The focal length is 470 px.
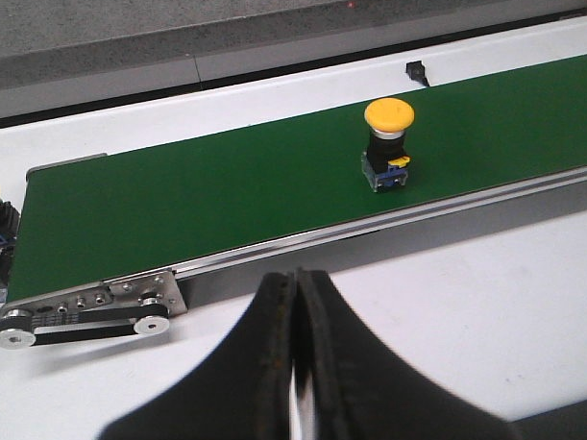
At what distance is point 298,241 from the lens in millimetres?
392

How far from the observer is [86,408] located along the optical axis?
38.1 cm

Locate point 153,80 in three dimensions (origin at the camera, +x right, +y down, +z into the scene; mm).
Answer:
(-186, -185, 618)

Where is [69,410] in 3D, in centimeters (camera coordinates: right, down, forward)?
(-17.6, 14.9, 38.1)

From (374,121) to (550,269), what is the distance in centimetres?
21.8

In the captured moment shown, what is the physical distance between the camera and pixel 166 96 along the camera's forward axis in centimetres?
64.3

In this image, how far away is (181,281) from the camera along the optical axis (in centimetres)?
43.2

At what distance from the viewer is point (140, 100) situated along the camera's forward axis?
0.64 m

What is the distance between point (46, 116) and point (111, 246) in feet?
1.08

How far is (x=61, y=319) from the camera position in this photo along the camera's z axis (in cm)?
36.2

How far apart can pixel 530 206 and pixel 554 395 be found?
0.621 feet

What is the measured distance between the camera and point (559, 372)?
375mm

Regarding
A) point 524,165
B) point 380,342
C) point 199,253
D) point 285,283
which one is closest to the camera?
point 380,342

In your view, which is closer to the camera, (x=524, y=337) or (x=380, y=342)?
(x=380, y=342)

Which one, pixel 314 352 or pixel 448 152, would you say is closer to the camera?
pixel 314 352

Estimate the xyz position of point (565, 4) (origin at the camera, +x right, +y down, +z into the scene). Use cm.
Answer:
(39.5, -31.3, 67.4)

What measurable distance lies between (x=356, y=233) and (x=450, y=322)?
0.11 metres

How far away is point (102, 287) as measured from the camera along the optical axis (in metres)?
0.37

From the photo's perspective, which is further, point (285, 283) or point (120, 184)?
point (120, 184)

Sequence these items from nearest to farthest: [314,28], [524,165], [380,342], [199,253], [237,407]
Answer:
1. [237,407]
2. [380,342]
3. [199,253]
4. [524,165]
5. [314,28]

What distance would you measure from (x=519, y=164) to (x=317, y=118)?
0.19 m

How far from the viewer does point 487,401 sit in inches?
14.44

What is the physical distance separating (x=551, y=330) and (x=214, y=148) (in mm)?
338
